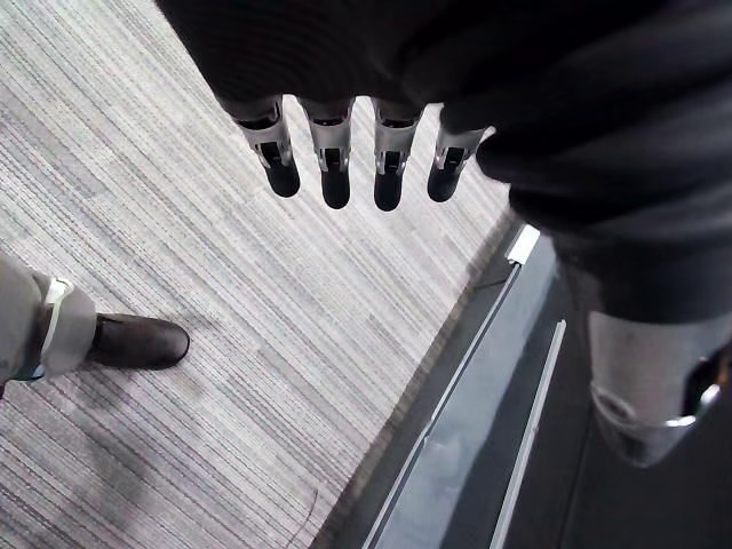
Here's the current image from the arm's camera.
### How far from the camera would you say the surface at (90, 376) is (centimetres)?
44.7cm.

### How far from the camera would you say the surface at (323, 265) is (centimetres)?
62.9cm.

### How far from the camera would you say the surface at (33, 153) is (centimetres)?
47.0cm.

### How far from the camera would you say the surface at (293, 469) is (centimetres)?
53.0cm.

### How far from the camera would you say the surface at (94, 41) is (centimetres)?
53.9cm.

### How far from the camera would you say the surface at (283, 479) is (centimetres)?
52.0cm.

